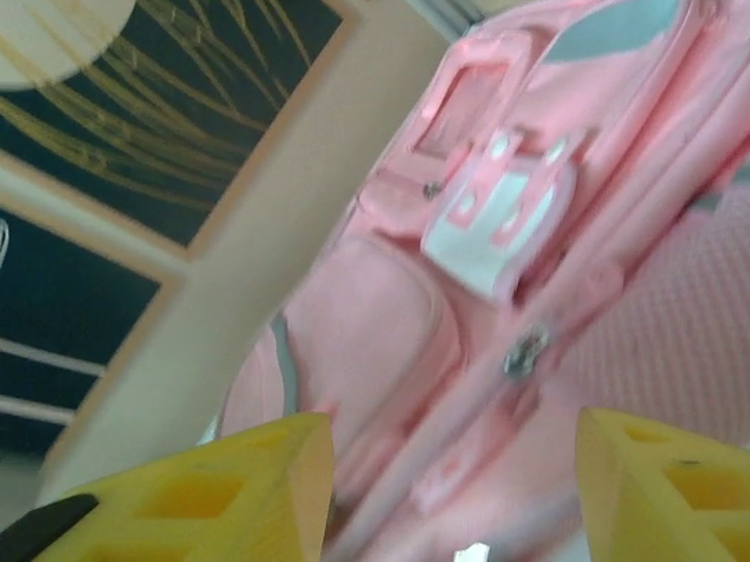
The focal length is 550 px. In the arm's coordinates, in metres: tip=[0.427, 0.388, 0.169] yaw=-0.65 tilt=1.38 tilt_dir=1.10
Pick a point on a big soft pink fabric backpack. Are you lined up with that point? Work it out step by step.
Big soft pink fabric backpack: pixel (622, 210)
Spot straight below the gripper: (609, 520)
Offset right in the picture ≈ 0.025 m
Offset up in the picture ≈ 0.094 m
Picture right, in the arm's axes = (cos(yaw), sin(yaw)) = (cos(-0.65), sin(-0.65)) = (0.796, -0.605)
Picture up, in the arm's axes = (-sin(yaw), cos(yaw)) = (0.605, 0.796)
Move = offset right × picture right + offset up × picture up = 0.025 × (0.796, -0.605) + 0.094 × (0.605, 0.796) = (0.077, 0.060) m
Goal = tip + move = (0.427, 0.388) + (0.077, 0.060) = (0.504, 0.448) m
Length of the move = √(0.077² + 0.060²) = 0.098 m
Lined up (within 0.02 m)? 0.098 ≥ 0.02, so no
